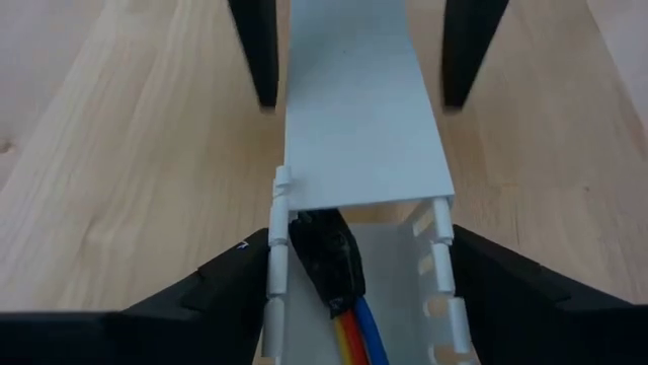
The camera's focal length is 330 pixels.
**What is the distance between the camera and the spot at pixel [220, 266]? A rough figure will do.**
8 centimetres

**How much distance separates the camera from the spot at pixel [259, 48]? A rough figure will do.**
10 centimetres

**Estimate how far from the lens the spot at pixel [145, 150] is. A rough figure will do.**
15 centimetres

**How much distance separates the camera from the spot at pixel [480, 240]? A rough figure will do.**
9 centimetres

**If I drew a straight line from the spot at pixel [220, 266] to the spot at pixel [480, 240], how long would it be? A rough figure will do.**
7 centimetres

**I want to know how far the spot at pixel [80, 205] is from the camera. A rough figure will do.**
14 centimetres

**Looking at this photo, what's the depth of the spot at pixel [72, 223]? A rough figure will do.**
14 centimetres

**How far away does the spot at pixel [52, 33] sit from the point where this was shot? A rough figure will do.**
19 centimetres

